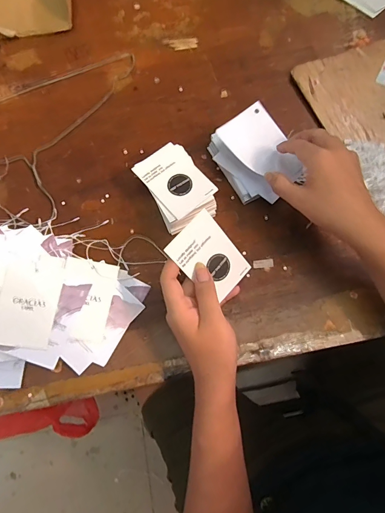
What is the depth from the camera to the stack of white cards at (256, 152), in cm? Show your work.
Edges: (221, 125), (276, 201)
Actual span parallel to the image plane ≈ 11.7 cm
Span in the image = sqrt((276 - 221)^2 + (201 - 125)^2) = 94 px
Focal length ≈ 340 px
Depth = focal length * actual span / span in the image = 340 * 11.7 / 94 = 42.3 cm
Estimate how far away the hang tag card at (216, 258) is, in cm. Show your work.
Edges: (183, 229), (238, 284)
Actual span parallel to the image plane ≈ 8.1 cm
Span in the image = sqrt((238 - 183)^2 + (284 - 229)^2) = 78 px
Depth = focal length * actual span / span in the image = 340 * 8.1 / 78 = 35.3 cm
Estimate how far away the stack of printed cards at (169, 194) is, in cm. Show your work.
Edges: (169, 142), (213, 216)
Actual span parallel to the image plane ≈ 10.8 cm
Span in the image = sqrt((213 - 169)^2 + (216 - 142)^2) = 86 px
Depth = focal length * actual span / span in the image = 340 * 10.8 / 86 = 42.7 cm
